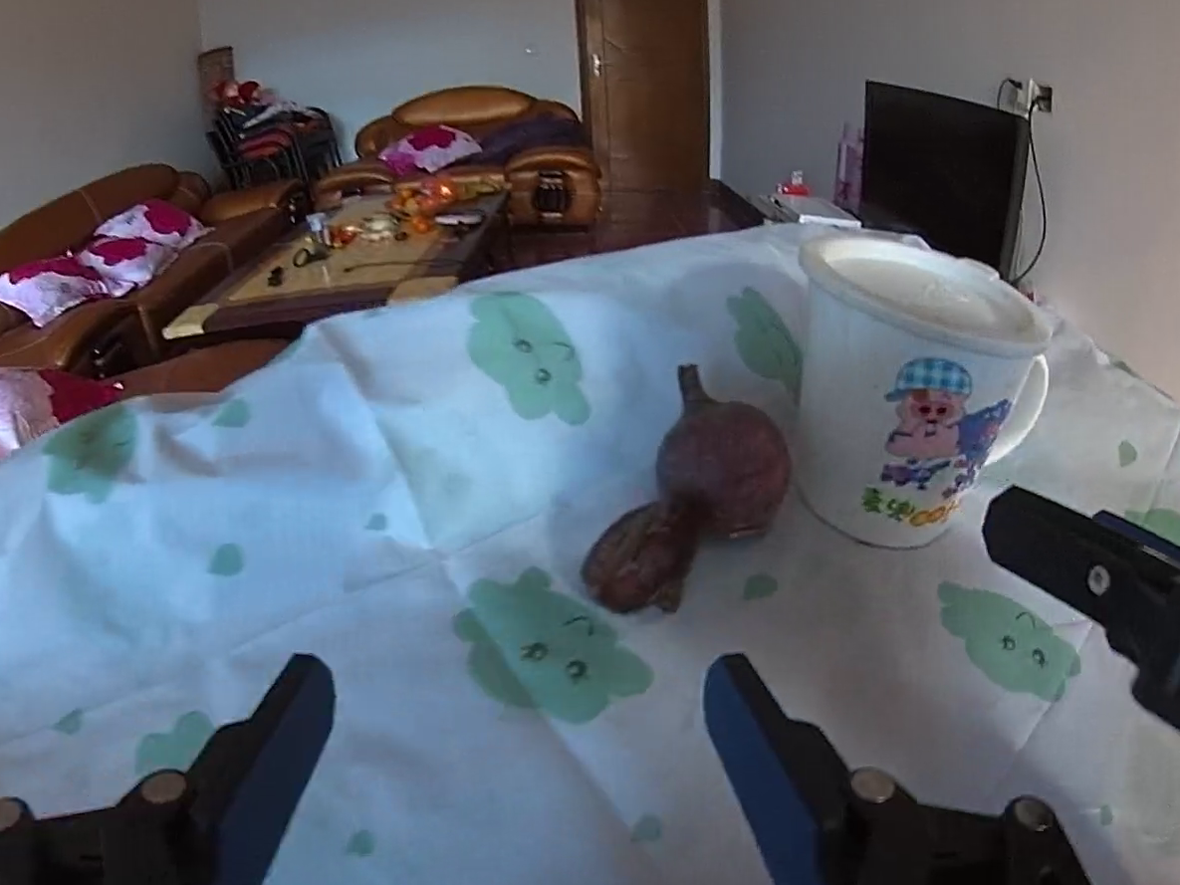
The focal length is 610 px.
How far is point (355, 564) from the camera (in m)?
0.199
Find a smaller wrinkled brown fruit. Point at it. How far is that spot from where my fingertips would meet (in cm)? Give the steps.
Where the fingertips would meet: at (515, 664), depth ≈ 13.1 cm
Smaller wrinkled brown fruit: at (640, 557), depth ≈ 17.0 cm
Forward = object depth − fingertip depth = 17.0 − 13.1 = 3.9 cm
Right of the fingertips ≈ 3.5 cm
Down from the fingertips ≈ -2.0 cm
Distance = √(forward² + right² + down²) = √(3.9² + 3.5² + (-2.0)²) = 5.6 cm
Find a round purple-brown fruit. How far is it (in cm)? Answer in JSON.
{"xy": [725, 463], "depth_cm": 18.1}
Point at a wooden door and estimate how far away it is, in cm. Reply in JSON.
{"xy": [640, 45], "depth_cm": 311.1}
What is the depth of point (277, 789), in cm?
7.9
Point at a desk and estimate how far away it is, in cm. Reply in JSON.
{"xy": [436, 801], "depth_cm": 14.3}
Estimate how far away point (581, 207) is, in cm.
288.0
